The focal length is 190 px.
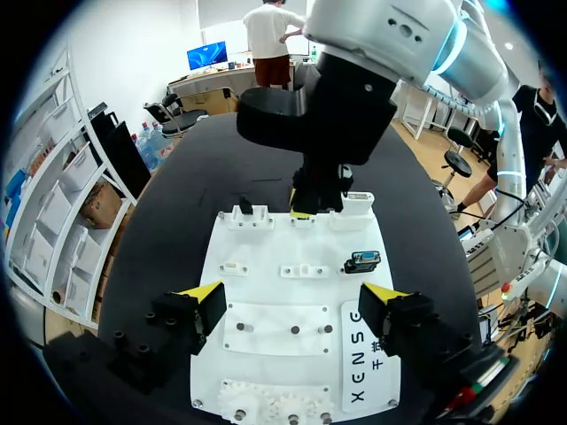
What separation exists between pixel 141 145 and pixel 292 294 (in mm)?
1965

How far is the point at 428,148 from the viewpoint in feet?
6.186

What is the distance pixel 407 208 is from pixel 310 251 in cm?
20.8

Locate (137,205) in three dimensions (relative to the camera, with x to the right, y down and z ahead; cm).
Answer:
(-34.8, -2.4, 31.4)

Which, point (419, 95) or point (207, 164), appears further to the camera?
point (419, 95)

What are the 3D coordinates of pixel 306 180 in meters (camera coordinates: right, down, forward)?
(0.013, -0.033, 0.164)

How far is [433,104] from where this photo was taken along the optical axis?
6.176 ft

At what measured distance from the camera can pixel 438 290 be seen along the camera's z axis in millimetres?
201

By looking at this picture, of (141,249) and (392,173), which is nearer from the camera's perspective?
(141,249)

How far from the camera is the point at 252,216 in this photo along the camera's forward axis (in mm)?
259

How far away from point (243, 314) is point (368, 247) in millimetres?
192

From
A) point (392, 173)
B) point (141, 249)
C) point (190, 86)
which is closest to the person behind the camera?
point (141, 249)

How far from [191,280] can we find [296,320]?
152mm

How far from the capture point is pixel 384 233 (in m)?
0.270

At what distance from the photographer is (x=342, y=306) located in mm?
199

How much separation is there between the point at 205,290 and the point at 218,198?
10.09 inches

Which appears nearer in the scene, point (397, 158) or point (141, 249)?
point (141, 249)

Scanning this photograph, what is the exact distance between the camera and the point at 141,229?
27.4 cm

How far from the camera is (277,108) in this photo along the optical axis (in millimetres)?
115

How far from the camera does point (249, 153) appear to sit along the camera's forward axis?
40.8 cm

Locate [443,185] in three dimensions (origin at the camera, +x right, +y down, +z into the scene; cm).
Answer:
(145.4, -30.0, 133.9)

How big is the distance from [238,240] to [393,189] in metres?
0.306

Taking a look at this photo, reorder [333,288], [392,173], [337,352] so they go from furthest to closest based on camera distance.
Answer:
[392,173]
[333,288]
[337,352]
